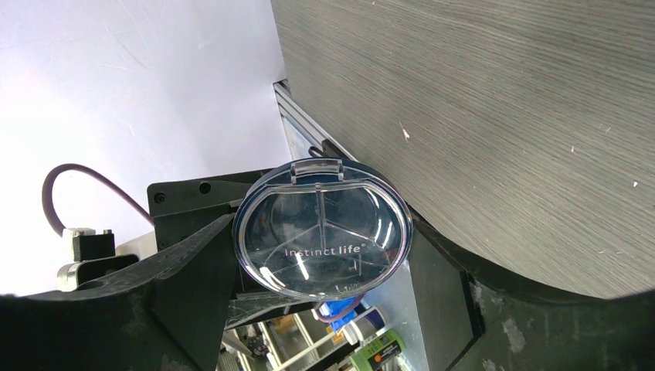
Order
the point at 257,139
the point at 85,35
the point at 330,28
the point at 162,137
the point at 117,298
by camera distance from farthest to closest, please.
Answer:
the point at 257,139 → the point at 162,137 → the point at 85,35 → the point at 330,28 → the point at 117,298

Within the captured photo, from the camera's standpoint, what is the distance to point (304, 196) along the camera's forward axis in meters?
0.132

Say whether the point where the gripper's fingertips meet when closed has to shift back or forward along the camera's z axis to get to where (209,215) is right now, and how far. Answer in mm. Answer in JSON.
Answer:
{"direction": "forward", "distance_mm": 65}

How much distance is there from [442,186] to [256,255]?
0.802 ft

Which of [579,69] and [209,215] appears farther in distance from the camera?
[209,215]

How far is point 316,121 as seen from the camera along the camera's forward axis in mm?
568

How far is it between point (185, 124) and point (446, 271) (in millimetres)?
640

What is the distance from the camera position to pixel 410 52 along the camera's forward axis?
285mm

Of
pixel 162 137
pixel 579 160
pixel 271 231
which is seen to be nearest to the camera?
pixel 271 231

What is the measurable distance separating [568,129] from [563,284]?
0.126 meters

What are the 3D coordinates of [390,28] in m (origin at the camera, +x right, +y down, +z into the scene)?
(0.054, -0.140, 0.293)

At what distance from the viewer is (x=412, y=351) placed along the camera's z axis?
0.653 meters

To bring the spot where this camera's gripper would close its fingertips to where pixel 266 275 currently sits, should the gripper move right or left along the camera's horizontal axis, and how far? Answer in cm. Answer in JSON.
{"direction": "left", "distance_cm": 2.3}

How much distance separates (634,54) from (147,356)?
221 mm

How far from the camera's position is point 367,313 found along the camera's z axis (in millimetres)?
731

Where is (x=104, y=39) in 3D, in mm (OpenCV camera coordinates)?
(-336, -219, 493)

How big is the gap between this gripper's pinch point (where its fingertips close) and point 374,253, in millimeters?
27

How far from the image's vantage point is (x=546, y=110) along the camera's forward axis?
0.201 metres

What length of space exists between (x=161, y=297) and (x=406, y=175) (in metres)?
0.331

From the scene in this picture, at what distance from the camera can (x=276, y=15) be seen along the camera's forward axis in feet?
1.689

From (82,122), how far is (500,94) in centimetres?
61.3

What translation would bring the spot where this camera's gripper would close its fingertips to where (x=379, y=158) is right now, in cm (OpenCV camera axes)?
(6.6, -5.2, 27.3)

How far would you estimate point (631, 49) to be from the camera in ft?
0.502

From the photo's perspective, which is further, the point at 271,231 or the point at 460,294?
the point at 271,231

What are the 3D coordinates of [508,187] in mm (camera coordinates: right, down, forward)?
(138, 1, 256)

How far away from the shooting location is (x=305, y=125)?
0.619 meters
